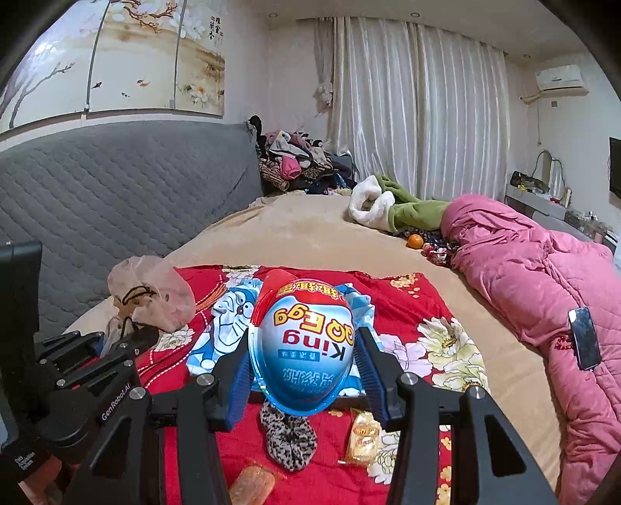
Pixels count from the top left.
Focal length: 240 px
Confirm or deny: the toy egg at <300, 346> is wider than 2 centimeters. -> Yes
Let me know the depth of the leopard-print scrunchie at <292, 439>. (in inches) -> Approx. 10.1 inches
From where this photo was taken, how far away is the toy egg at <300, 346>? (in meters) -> Approx. 0.087 meters
